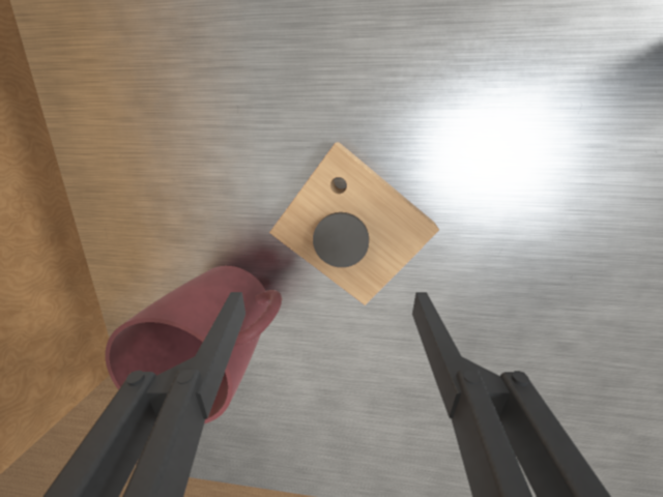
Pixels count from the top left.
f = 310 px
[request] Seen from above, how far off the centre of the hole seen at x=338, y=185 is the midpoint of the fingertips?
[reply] 1.4 inches
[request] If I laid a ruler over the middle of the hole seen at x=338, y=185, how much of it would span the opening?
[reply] 0.5 inches
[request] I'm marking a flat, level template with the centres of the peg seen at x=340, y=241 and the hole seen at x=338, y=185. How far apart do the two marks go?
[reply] 1.8 inches
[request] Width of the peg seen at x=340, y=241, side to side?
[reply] 1.8 inches
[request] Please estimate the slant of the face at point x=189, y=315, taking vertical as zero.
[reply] 1 degree
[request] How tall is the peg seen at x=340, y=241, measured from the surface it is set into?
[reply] 0.3 inches
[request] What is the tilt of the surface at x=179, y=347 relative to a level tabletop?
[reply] 85 degrees
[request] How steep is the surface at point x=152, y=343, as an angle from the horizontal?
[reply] 86 degrees
